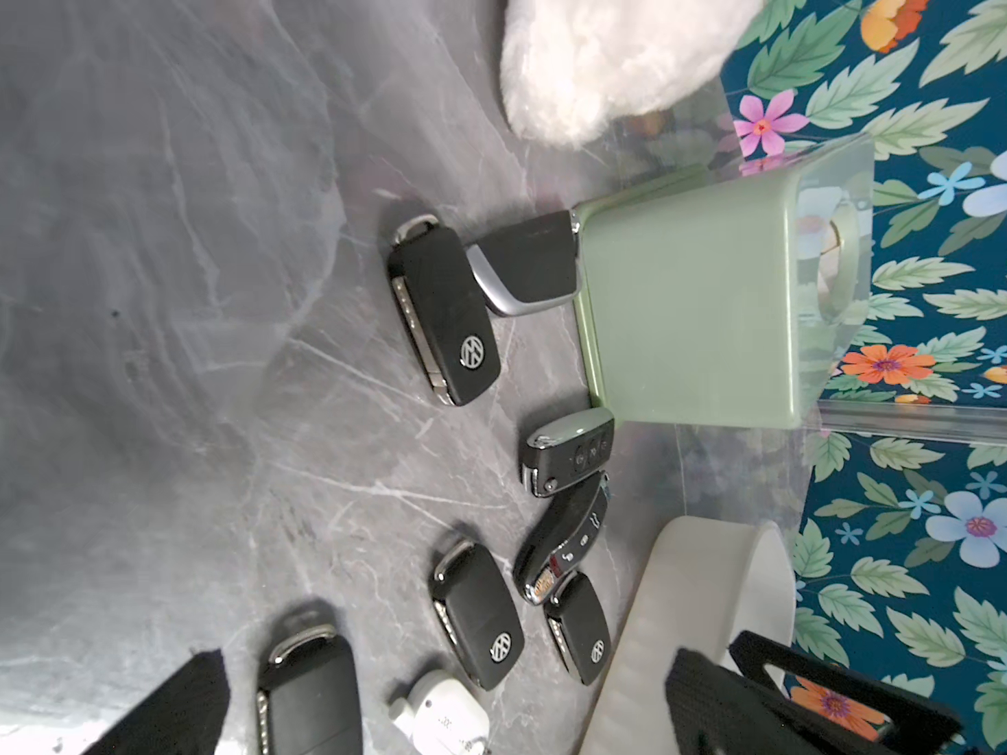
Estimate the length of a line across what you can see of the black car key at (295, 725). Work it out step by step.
Physical size ~ 3.4 cm
Opposite edges: (259, 727), (361, 722)
Size in the image = sqrt((361 - 259)**2 + (727 - 722)**2) = 102 px
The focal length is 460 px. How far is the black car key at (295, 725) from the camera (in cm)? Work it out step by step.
Distance = focal length * physical size / size in the image = 460 * 3.4 / 102 = 15.3 cm
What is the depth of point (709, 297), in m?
0.208
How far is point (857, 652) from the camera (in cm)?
59.2
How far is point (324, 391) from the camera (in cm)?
16.1
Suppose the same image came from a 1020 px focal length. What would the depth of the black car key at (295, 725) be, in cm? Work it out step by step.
Distance = focal length * physical size / size in the image = 1020 * 3.4 / 102 = 34.0 cm
